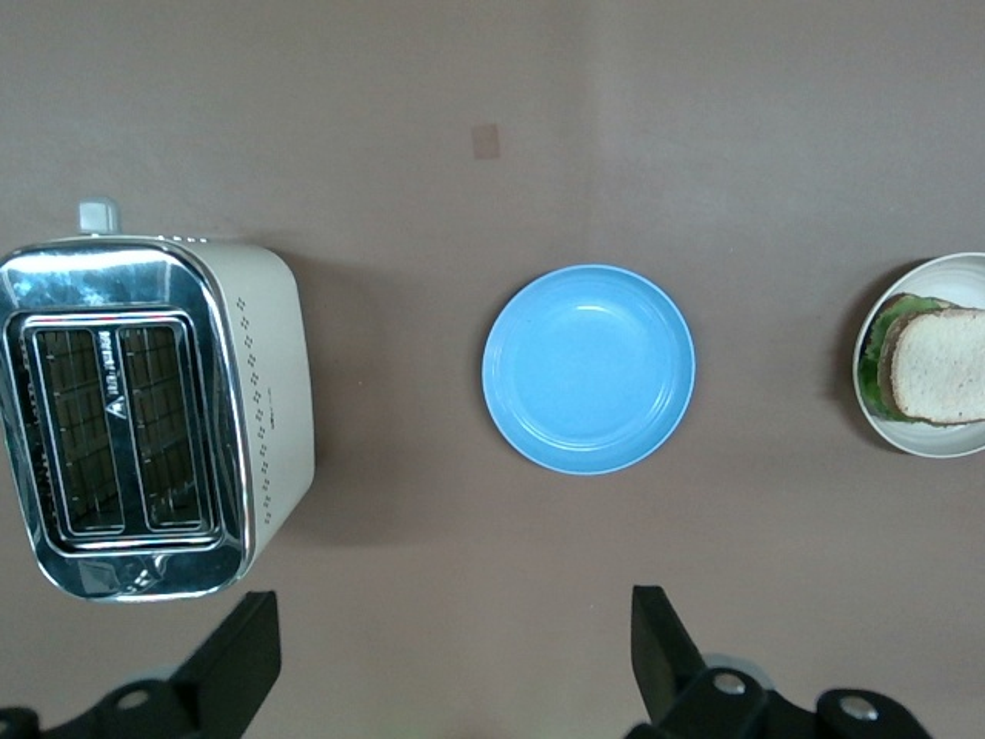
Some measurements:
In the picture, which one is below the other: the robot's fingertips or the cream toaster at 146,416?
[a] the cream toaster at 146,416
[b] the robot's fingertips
b
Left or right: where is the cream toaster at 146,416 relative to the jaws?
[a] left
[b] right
a
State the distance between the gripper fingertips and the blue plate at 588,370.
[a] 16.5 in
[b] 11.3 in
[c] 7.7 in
a
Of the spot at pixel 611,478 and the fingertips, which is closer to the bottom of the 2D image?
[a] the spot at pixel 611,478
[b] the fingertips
b
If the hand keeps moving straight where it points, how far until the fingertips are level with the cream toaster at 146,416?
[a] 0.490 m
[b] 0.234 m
b
